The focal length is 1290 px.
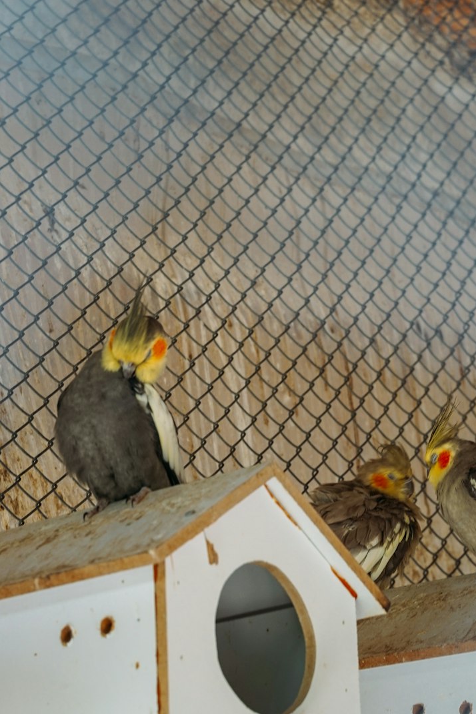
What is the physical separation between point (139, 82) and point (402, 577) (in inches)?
61.0

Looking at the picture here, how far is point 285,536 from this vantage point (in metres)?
1.92

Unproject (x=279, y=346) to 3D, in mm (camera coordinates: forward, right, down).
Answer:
(3654, 116, -29)

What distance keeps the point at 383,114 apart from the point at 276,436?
54.7 inches

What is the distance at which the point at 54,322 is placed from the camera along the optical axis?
3.14 metres

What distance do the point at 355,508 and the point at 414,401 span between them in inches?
49.8

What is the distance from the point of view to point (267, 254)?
375cm

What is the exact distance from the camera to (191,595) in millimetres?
1690

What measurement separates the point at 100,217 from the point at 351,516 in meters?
1.12

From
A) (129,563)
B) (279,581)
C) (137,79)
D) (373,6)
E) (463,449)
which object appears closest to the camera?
(129,563)

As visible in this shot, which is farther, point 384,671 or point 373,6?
point 373,6

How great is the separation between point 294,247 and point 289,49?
712 millimetres

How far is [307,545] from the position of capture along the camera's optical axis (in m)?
1.95

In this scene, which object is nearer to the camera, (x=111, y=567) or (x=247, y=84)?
(x=111, y=567)

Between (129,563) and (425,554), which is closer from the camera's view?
(129,563)

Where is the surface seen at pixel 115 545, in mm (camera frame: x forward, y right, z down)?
(1709, -163, 250)

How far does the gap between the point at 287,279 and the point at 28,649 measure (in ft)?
6.89

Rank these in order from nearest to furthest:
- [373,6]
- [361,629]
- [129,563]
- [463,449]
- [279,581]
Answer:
[129,563], [279,581], [361,629], [463,449], [373,6]

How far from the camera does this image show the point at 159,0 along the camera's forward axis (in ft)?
12.3

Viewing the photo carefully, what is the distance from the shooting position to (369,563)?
8.81ft

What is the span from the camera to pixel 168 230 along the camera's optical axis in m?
3.50

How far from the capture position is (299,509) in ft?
6.32

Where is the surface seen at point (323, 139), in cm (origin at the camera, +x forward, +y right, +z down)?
(398, 26, -67)
